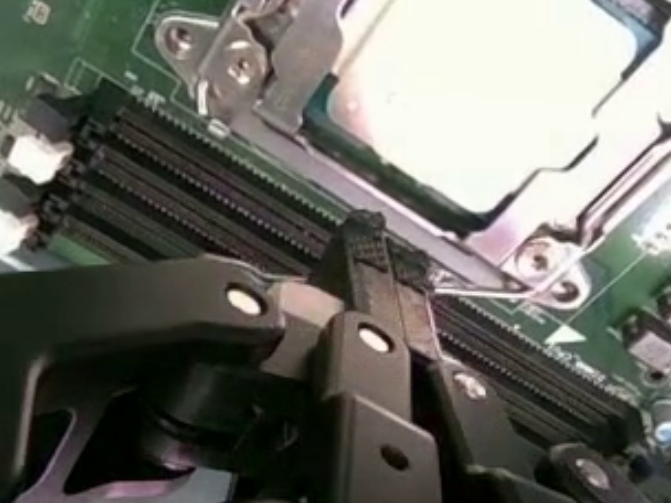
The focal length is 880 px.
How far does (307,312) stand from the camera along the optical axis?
0.418ft

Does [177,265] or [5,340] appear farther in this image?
[177,265]

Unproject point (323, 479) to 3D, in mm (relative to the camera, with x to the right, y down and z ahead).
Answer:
(-1, 22, 84)

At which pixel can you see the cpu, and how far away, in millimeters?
(504, 60), 155 millimeters

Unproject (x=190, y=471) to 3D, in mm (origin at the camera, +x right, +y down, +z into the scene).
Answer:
(-18, 28, 108)

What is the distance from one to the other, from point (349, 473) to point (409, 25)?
0.093m

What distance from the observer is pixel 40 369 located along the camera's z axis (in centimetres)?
8.3

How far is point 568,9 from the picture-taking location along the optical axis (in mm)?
149

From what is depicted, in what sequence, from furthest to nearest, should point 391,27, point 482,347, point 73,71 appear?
1. point 482,347
2. point 73,71
3. point 391,27

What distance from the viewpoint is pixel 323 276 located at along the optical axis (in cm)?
15.1

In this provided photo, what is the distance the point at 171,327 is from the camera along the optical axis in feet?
0.323

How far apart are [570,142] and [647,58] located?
19 mm

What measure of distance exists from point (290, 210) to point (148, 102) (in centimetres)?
3.6

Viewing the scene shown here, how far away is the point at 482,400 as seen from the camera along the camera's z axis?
122 mm

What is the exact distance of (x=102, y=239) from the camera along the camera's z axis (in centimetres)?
19.1

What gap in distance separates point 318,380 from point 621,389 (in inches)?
4.61

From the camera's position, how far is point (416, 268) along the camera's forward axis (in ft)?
0.514
